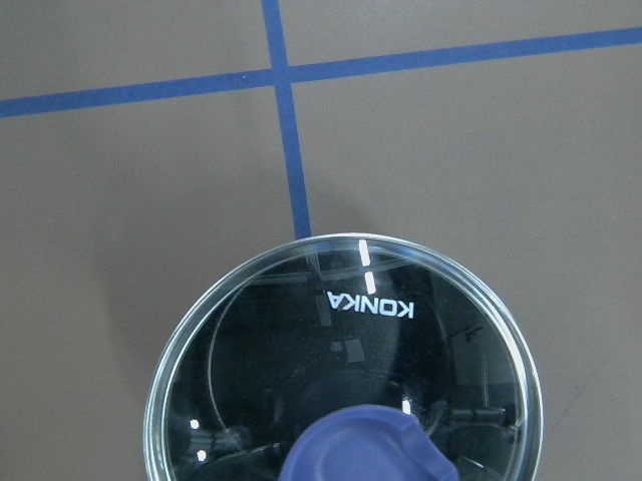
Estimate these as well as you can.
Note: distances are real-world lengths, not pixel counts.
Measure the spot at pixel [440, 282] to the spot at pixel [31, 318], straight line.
approximately 23.7 cm
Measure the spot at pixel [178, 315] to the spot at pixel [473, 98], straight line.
approximately 22.6 cm
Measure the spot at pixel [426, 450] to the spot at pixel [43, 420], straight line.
approximately 23.7 cm
